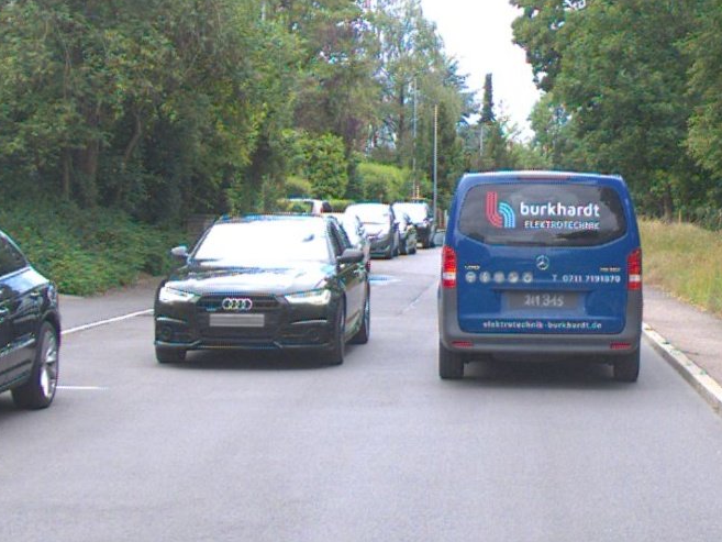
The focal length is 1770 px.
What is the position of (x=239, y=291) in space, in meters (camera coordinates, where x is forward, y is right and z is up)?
(17.55, -1.17, -0.19)

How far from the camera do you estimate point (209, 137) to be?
38401 mm

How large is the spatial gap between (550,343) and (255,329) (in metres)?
3.62

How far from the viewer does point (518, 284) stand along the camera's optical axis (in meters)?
15.1

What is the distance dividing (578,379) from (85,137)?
17.5 metres

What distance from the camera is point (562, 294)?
15.2 m

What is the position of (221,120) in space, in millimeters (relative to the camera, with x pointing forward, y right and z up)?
(41257, -3179, 3290)

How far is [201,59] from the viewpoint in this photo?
3887 cm

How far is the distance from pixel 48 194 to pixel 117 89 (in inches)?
104

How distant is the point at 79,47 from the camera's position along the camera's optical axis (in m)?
34.2

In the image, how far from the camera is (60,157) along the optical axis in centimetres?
3385

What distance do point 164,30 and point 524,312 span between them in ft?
60.3

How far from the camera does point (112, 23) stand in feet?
109

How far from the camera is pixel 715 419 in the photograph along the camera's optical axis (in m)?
13.3

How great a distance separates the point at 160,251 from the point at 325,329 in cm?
1898

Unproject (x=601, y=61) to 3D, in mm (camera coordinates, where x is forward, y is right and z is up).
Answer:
(53787, 7350, 6131)

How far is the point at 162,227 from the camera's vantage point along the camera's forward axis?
120ft
